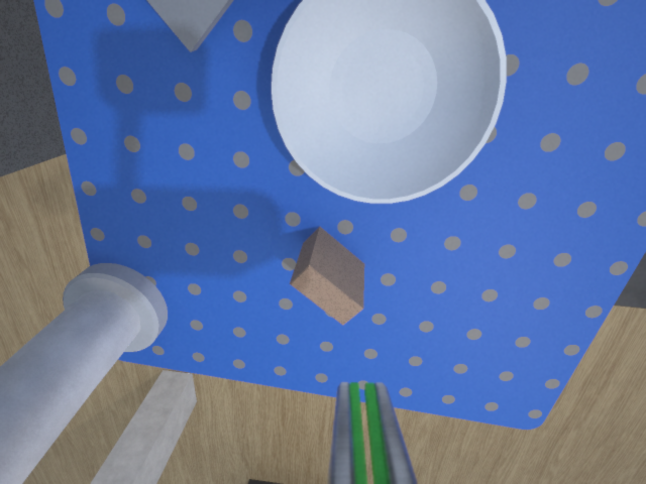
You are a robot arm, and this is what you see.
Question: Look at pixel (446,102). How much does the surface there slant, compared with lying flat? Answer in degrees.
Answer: 40

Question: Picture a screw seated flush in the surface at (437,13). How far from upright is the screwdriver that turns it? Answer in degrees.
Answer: 51

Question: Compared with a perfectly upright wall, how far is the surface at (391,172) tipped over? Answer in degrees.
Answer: 37

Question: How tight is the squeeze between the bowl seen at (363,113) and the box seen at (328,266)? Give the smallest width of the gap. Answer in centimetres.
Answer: 4.5

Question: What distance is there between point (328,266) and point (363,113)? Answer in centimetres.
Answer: 10.6

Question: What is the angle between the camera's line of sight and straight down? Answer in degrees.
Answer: 28

